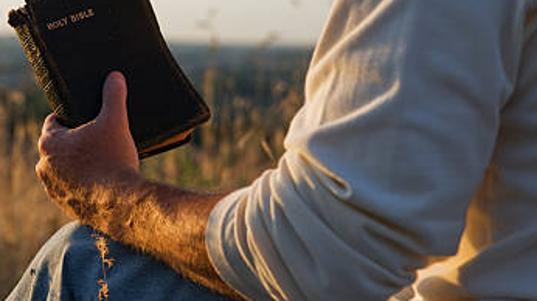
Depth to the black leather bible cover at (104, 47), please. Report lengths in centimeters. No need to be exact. The black leather bible cover at (104, 47) sits about 120 cm away.
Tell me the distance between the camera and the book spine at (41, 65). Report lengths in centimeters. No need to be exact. Looks like 120 cm.
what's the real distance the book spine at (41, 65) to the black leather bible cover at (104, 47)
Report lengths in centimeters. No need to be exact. The distance is about 6 cm.
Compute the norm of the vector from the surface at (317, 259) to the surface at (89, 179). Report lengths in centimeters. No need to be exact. It comes to 27 cm.
